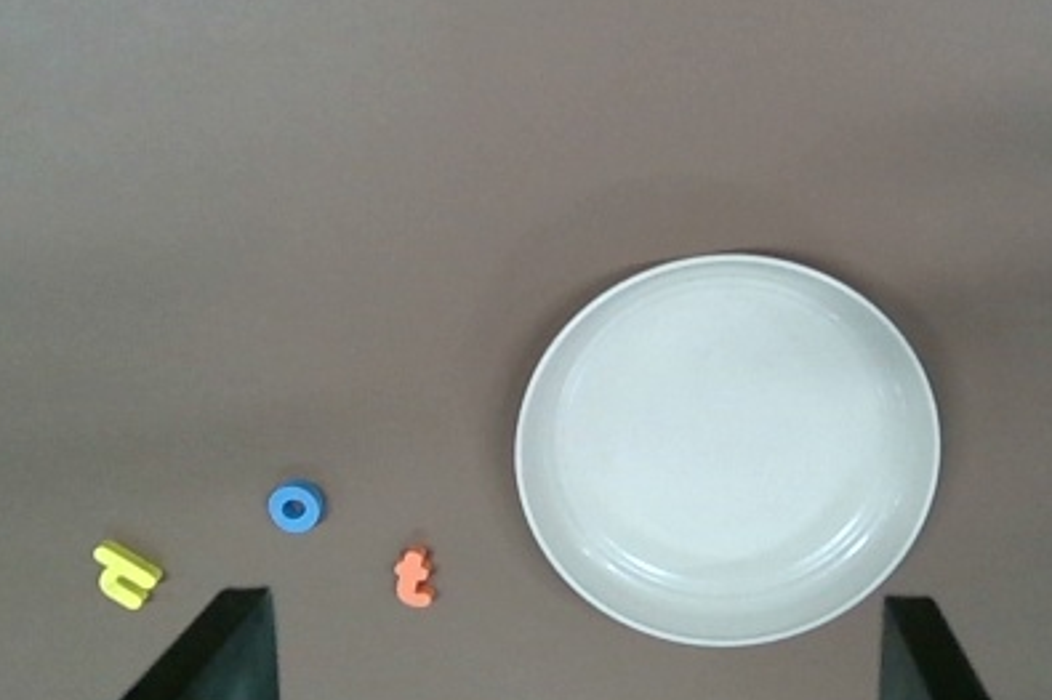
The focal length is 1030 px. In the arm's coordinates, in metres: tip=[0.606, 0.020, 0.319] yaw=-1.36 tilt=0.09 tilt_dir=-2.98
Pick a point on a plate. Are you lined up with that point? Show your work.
Plate: at (731, 437)
Spot straight below the gripper: (628, 229)
Offset right in the image ≈ 0.047 m
Offset up in the image ≈ -0.103 m
Image right, in the arm's axes = (cos(yaw), sin(yaw)) = (cos(-1.36), sin(-1.36)) = (0.209, -0.978)
Image up, in the arm's axes = (-sin(yaw), cos(yaw)) = (0.978, 0.209)
Move = offset right · image right + offset up · image up = 0.047 · (0.209, -0.978) + (-0.103) · (0.978, 0.209) = (-0.091, -0.067) m
New position = tip + move = (0.606, 0.020) + (-0.091, -0.067) = (0.515, -0.047) m
Length of the move = √((-0.091)² + (-0.067)²) = 0.113 m
Lined up (within 0.02 m)? 0.113 ≥ 0.02, so no
